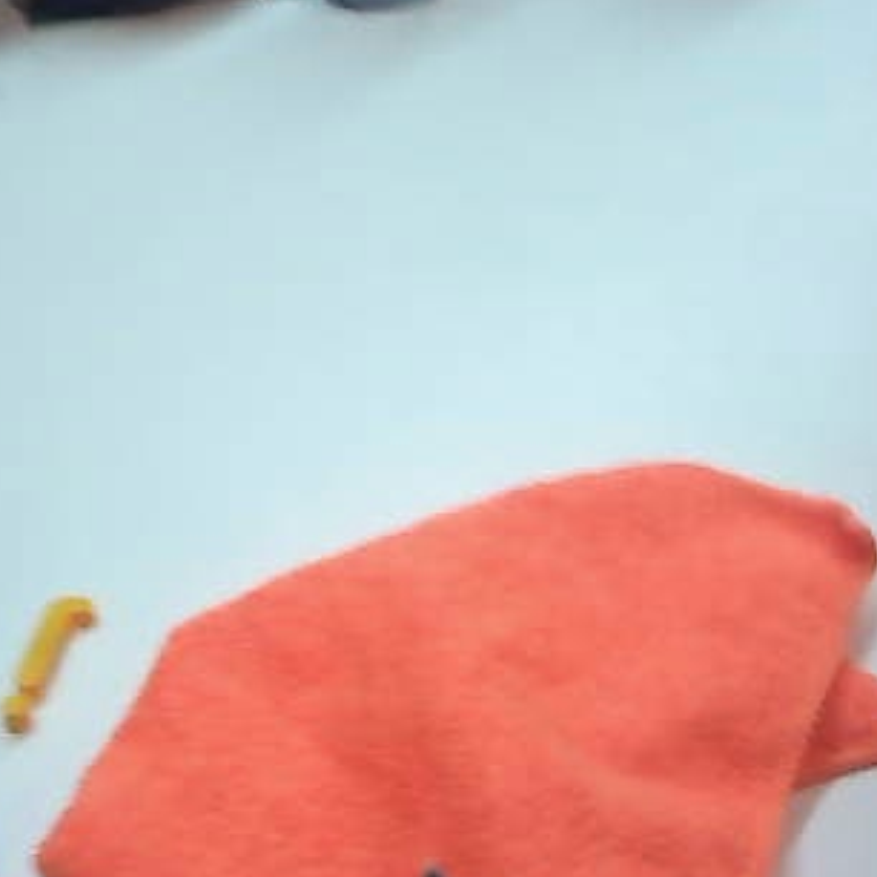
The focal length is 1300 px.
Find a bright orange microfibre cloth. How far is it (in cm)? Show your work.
Pixel: (563, 692)
Edge pixels: (87, 775), (835, 775)
Size in pixels = 835 - 87 = 748 px
Real size ≈ 16.5 cm
Depth = focal length × real size / size in pixels = 1300 × 16.5 / 748 = 28.7 cm
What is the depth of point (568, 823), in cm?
26.7
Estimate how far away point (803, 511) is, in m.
0.331
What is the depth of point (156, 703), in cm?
30.4
